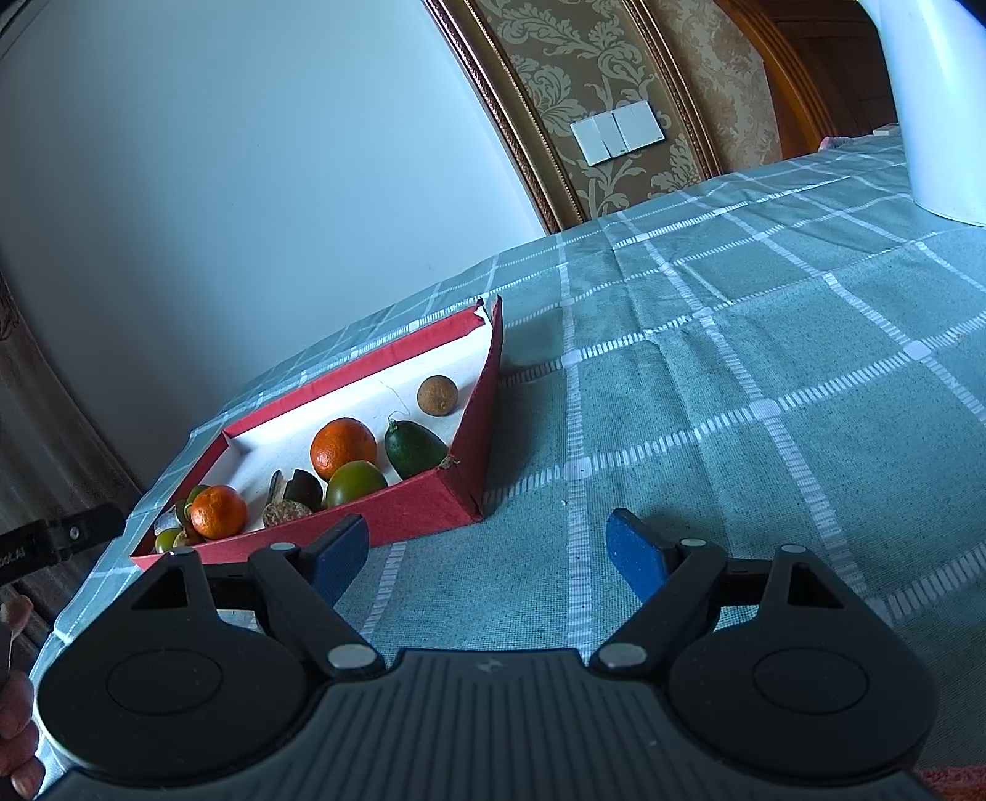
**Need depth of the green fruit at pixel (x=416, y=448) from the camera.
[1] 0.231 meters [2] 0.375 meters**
1

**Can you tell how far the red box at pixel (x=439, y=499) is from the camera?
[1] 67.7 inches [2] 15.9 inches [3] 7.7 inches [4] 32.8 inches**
3

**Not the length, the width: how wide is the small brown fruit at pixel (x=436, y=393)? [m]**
0.026 meters

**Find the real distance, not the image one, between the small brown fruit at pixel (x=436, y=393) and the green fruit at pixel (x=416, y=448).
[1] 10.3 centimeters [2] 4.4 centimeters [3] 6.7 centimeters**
3

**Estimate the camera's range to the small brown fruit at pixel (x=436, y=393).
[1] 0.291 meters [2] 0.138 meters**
1

